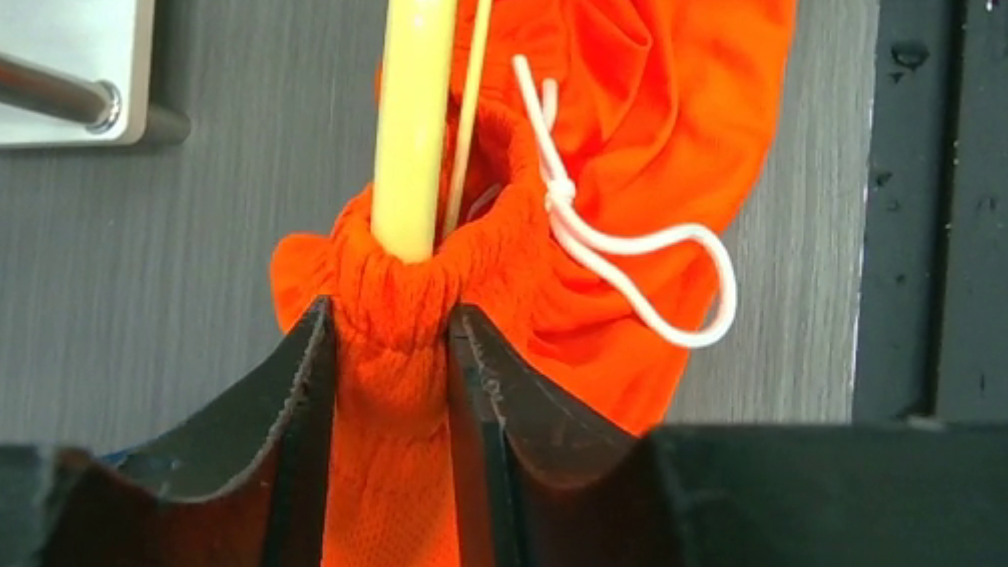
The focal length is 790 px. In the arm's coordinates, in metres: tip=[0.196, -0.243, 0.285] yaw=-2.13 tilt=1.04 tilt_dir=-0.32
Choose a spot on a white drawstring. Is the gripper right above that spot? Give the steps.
White drawstring: pixel (582, 243)
Spot straight below the gripper: (398, 314)
Gap right in the picture ≈ 0.009 m
Gap up in the picture ≈ 0.026 m
Picture right, in the arm's axes = (cos(yaw), sin(yaw)) = (cos(-2.13), sin(-2.13)) = (-0.531, -0.848)
Picture up, in the arm's axes = (-sin(yaw), cos(yaw)) = (0.848, -0.531)
Move = gap right × picture right + gap up × picture up = 0.009 × (-0.531, -0.848) + 0.026 × (0.848, -0.531) = (0.017, -0.021) m
New position = tip + move = (0.196, -0.243) + (0.017, -0.021) = (0.213, -0.264) m
Length of the move = √(0.017² + (-0.021)²) = 0.027 m
Lined up (within 0.02 m)? 0.027 ≥ 0.02, so no
